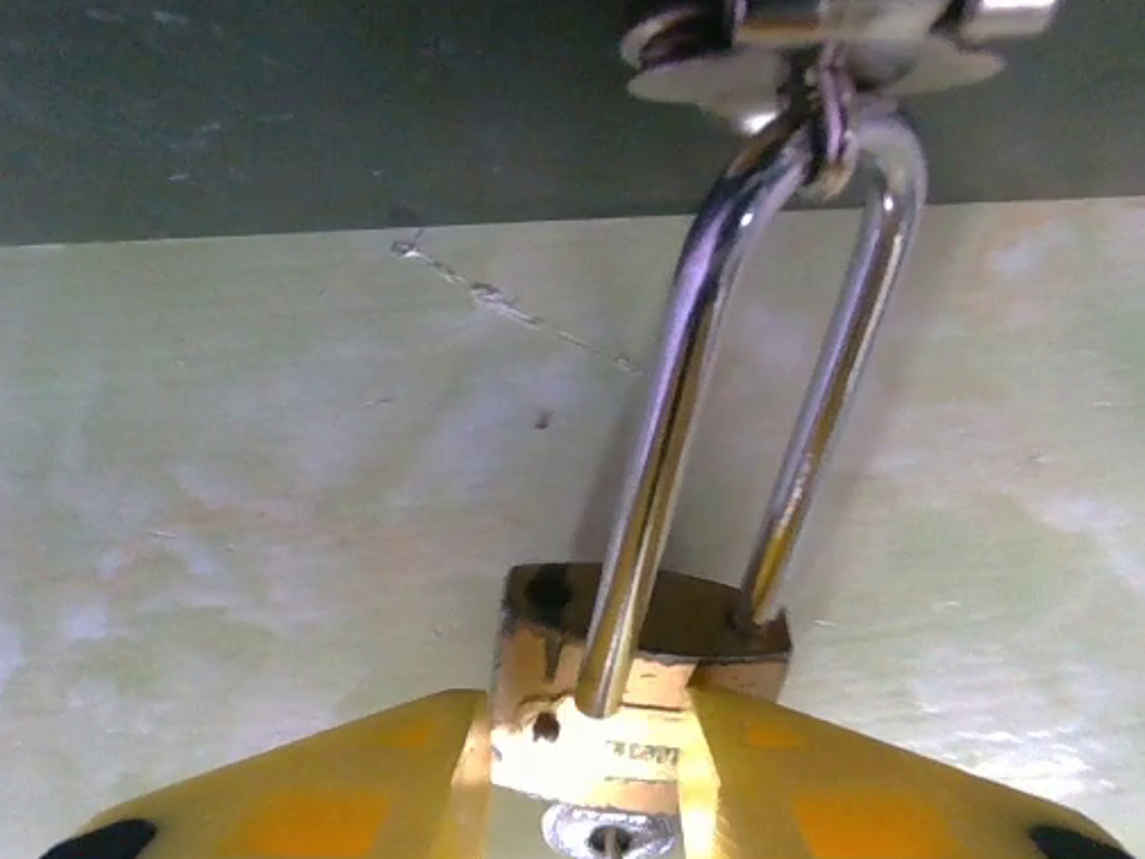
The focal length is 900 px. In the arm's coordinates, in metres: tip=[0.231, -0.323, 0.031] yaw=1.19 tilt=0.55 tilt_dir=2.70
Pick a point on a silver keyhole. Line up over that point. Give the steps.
Silver keyhole: pixel (621, 846)
Where the gripper would land: (584, 680)
Offset right in the picture ≈ 0.006 m
Offset up in the picture ≈ -0.025 m
Picture right, in the arm's axes = (cos(yaw), sin(yaw)) = (cos(1.19), sin(1.19)) = (0.372, 0.928)
Picture up, in the arm's axes = (-sin(yaw), cos(yaw)) = (-0.928, 0.372)
Move = offset right × picture right + offset up × picture up = 0.006 × (0.372, 0.928) + (-0.025) × (-0.928, 0.372) = (0.025, -0.004) m
Target = tip + move = (0.231, -0.323) + (0.025, -0.004) = (0.256, -0.327) m
Distance to move = √(0.025² + (-0.004)²) = 0.025 m
Lined up before the move (within 0.02 m)? 0.025 ≥ 0.02, so no
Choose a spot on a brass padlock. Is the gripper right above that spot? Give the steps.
Brass padlock: pixel (632, 641)
Where the gripper would land: (584, 680)
Offset right in the picture ≈ 0.004 m
Offset up in the picture ≈ 0.006 m
Picture right, in the arm's axes = (cos(yaw), sin(yaw)) = (cos(1.19), sin(1.19)) = (0.372, 0.928)
Picture up, in the arm's axes = (-sin(yaw), cos(yaw)) = (-0.928, 0.372)
Move = offset right × picture right + offset up × picture up = 0.004 × (0.372, 0.928) + 0.006 × (-0.928, 0.372) = (-0.004, 0.006) m
Target = tip + move = (0.231, -0.323) + (-0.004, 0.006) = (0.227, -0.317) m
Distance to move = √((-0.004)² + 0.006²) = 0.007 m
Lined up (within 0.02 m)? 0.007 < 0.02, so yes
